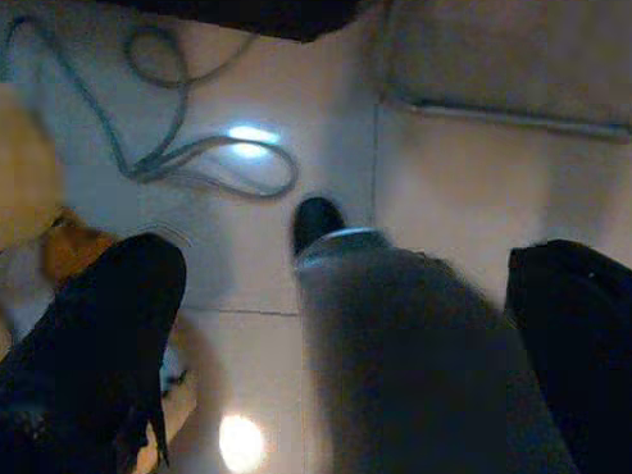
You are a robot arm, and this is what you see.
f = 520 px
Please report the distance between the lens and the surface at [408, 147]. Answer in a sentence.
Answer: The surface at [408, 147] sits about 23.8 in away.
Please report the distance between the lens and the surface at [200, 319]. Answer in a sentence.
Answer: The surface at [200, 319] sits about 24.9 in away.
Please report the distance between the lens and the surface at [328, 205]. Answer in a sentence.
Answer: The surface at [328, 205] sits about 23.9 in away.
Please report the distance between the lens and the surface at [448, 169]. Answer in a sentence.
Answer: The surface at [448, 169] sits about 24.0 in away.
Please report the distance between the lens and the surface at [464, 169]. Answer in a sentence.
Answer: The surface at [464, 169] sits about 24.0 in away.
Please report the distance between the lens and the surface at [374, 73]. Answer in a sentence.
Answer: The surface at [374, 73] sits about 23.3 in away.
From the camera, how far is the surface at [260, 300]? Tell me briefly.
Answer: Looks like 24.7 in.
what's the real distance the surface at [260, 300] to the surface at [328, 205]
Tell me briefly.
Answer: roughly 5.5 in
